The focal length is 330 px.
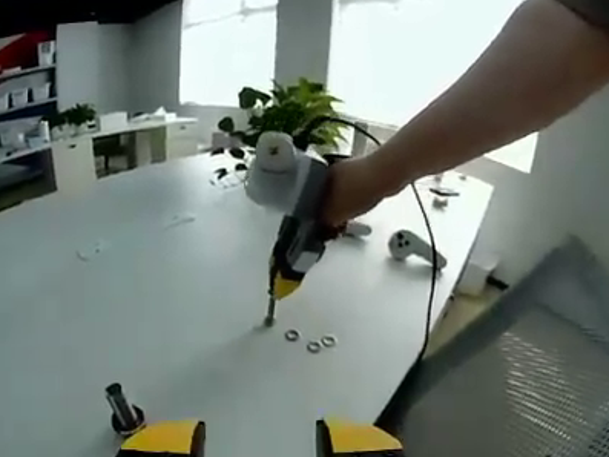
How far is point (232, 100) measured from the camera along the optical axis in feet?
11.897

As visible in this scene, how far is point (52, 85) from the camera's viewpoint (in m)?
3.826

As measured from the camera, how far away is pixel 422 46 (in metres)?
2.177

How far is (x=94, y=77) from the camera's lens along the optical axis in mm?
4317

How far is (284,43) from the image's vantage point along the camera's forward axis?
2.718m

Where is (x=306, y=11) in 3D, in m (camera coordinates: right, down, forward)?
(0.093, -1.995, 2.491)

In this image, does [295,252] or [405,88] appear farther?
[405,88]

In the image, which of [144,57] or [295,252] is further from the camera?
[144,57]

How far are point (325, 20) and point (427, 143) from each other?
277.3cm

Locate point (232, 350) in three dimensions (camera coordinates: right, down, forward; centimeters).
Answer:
(-8.8, 15.1, 37.7)

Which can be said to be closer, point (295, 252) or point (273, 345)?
point (295, 252)

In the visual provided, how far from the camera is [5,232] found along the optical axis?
610 millimetres

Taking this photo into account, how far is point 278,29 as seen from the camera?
106.41 inches

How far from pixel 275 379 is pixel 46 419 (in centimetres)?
27.5

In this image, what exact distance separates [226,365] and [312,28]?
9.629ft

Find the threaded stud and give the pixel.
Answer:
(269, 310)

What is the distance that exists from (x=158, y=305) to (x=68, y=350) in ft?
0.504

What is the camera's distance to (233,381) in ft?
1.089
